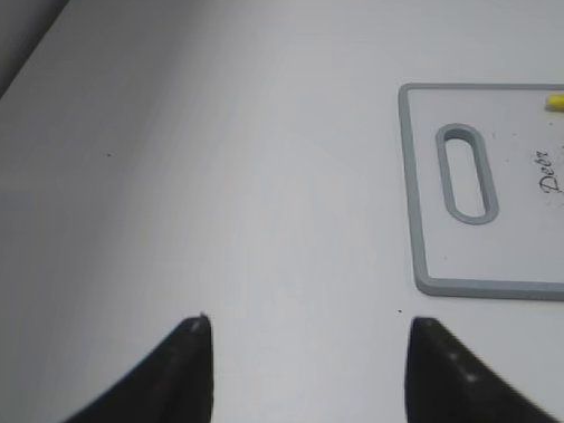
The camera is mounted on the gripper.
What is the distance between the point at (140, 108) and the point at (227, 118), measured point to point? Give it in m.
Around 0.086 m
How far is the point at (216, 402) from me, looking through this camera? Give it in m.
Around 0.341 m
Where in the image can you see the grey-rimmed board?
(430, 184)
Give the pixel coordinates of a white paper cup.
I don't see the white paper cup anywhere in the frame.
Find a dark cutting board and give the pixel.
I can't see the dark cutting board here.
